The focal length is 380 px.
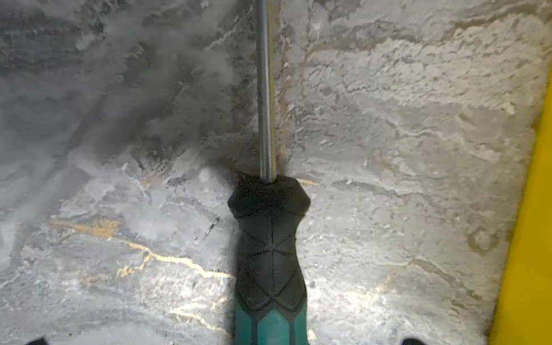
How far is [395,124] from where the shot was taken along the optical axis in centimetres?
15.9

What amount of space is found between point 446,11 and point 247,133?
3.46 inches

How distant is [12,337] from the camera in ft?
0.48

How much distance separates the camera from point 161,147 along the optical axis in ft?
0.47

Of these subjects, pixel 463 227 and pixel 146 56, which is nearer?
pixel 146 56

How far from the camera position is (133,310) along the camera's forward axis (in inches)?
6.09

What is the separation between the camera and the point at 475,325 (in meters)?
0.19

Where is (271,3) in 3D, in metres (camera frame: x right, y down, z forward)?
(-0.003, -0.058, 0.137)

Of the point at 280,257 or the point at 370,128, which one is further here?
the point at 370,128

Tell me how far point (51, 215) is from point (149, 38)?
7.4cm

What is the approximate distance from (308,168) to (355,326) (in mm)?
70

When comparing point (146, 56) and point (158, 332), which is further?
point (158, 332)

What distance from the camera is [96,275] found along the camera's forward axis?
0.15m

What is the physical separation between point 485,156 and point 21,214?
0.19 metres

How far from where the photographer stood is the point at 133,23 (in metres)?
0.13

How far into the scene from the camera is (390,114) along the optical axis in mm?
158

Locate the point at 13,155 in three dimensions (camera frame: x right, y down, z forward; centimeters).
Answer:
(-9.8, -0.6, 13.2)

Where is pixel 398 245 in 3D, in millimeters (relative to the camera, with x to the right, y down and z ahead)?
(50, 28, 171)

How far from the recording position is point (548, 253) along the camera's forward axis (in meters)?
0.16

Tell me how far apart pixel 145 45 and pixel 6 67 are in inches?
1.98

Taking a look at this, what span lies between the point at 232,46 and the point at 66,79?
6.2 centimetres
